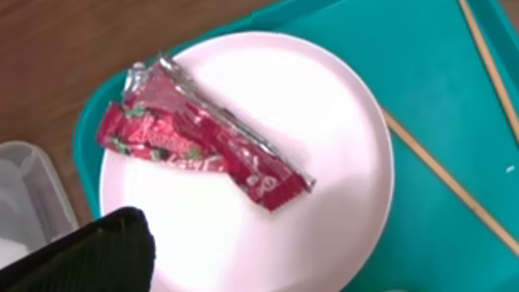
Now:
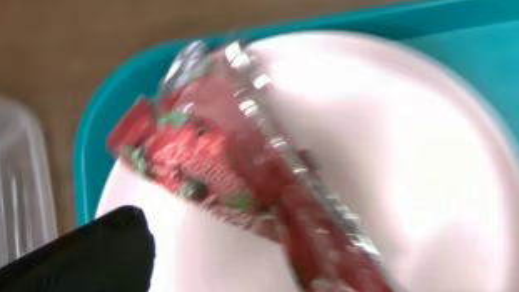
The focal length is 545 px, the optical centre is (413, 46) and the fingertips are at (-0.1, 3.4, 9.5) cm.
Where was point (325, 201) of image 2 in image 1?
[244, 132]
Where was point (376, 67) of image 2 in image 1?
[259, 49]
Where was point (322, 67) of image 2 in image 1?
[223, 57]
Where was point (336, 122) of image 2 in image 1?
[239, 88]
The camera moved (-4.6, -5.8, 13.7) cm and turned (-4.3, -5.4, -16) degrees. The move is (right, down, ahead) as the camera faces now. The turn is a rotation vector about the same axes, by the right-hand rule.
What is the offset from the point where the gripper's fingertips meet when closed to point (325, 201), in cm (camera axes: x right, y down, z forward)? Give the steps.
Same point in image 1: (244, 132)
Lens distortion: small
Without the rotation = (244, 132) rotated by (4.3, 5.4, 16) degrees = (288, 48)
Parallax in y = 48 - 201 = -153 px
Pixels from centre = 48 - 46 = 2 px
Depth = (focal length * move down - pixels from centre * move ahead) / parallax = (545 * (-5.8) - 2 * 13.7) / (-153) = (-3161 - 27.4) / (-153) = -3188.4 / (-153) = 20.8 cm
Right of the camera = (x - centre x) * depth / focal length = (325 - 413) * 20.8 / 545 = -3.4 cm
Down from the camera = (y - centre y) * depth / focal length = (201 - 46) * 20.8 / 545 = 5.9 cm
From the fingertips = (right, down, depth) - fingertips = (-3.4, 5.9, 20.8) - (-0.1, 3.4, 9.5) = (-3.3, 2.5, 11.3) cm
Between the fingers? no
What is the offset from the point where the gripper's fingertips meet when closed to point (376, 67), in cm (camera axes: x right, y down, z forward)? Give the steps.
Same point in image 1: (259, 49)
Lens distortion: small
Without the rotation = (259, 49) rotated by (4.3, 5.4, 16) degrees = (323, -26)
Parallax in y = -26 - 67 = -93 px
Pixels from centre = -26 - 46 = -72 px
Depth = (focal length * move down - pixels from centre * move ahead) / parallax = (545 * (-5.8) - (-72) * 13.7) / (-93) = (-3161 - (-986.4)) / (-93) = -2174.6 / (-93) = 23.4 cm
Right of the camera = (x - centre x) * depth / focal length = (376 - 413) * 23.4 / 545 = -1.6 cm
Down from the camera = (y - centre y) * depth / focal length = (67 - 46) * 23.4 / 545 = 0.9 cm
From the fingertips = (right, down, depth) - fingertips = (-1.6, 0.9, 23.4) - (-0.1, 3.4, 9.5) = (-1.5, -2.5, 13.9) cm
Between the fingers? no
